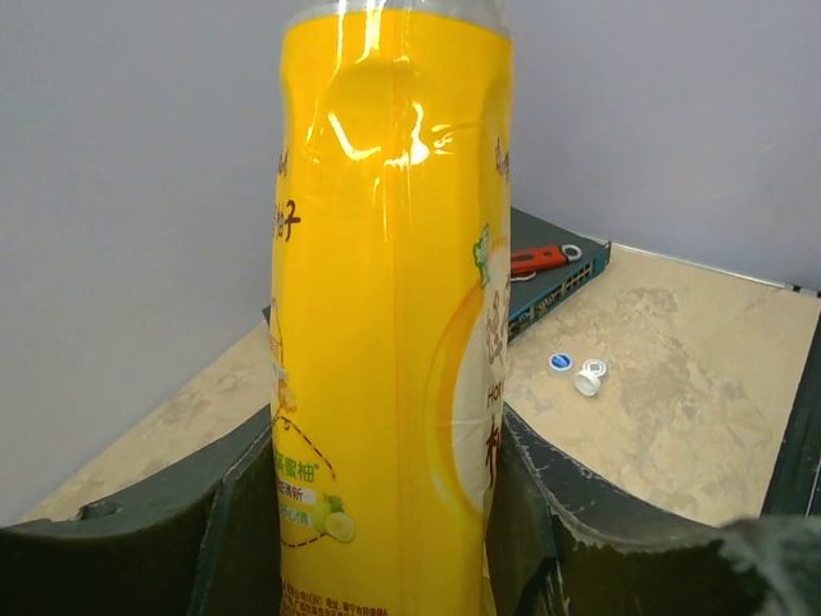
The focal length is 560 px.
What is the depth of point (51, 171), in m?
0.585
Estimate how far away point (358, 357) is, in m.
0.094
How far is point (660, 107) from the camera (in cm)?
78.9
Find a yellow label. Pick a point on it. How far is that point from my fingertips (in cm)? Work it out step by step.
Where the fingertips would meet: at (393, 402), depth: about 14.8 cm
Yellow label: at (389, 279), depth: about 9.2 cm
Ahead = object depth - fingertip depth = 9.2 - 14.8 = -5.6 cm
Right of the fingertips: about 0.2 cm
Down from the fingertips: about -3.0 cm
Distance = sqrt(ahead^2 + right^2 + down^2) = sqrt((-5.6)^2 + 0.2^2 + (-3.0)^2) = 6.4 cm
